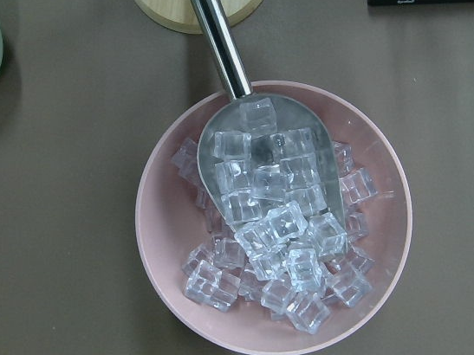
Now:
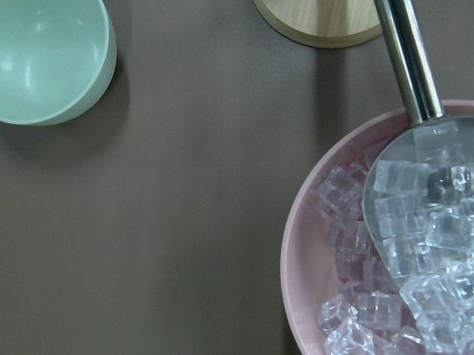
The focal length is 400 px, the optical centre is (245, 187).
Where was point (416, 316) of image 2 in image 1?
[248, 254]
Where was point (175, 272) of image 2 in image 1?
[72, 237]
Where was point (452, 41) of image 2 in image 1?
[301, 27]
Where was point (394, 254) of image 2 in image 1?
[230, 206]
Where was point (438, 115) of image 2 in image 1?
[247, 94]
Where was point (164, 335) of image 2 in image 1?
[65, 292]
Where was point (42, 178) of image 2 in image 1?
out of view
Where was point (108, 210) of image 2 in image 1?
[8, 186]
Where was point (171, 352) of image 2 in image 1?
[72, 306]
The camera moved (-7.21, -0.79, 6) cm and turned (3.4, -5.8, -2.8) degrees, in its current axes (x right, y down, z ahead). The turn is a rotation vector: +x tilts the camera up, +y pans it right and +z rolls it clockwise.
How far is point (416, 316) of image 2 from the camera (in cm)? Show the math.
In image 1: (248, 254)
Lens distortion: small
Without the rotation = (248, 254) rotated by (-3.4, 5.8, 2.8) degrees = (285, 280)
Parallax in x = 285 - 416 = -131 px
Pixels from centre = 285 - 245 = 40 px
Depth = (focal length × move right - pixels from centre × move ahead) / parallax = (400 × (-7.21) - 40 × 6) / (-131) = (-2884 - 240) / (-131) = -3124 / (-131) = 23.8 cm
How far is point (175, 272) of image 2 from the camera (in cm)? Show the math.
In image 1: (72, 237)
Lens distortion: small
Without the rotation = (72, 237) rotated by (-3.4, 5.8, 2.8) degrees = (114, 252)
Parallax in x = 114 - 175 = -61 px
Pixels from centre = 114 - 245 = -131 px
Depth = (focal length × move right - pixels from centre × move ahead) / parallax = (400 × (-7.21) - (-131) × 6) / (-61) = (-2884 - (-786)) / (-61) = -2098 / (-61) = 34.4 cm
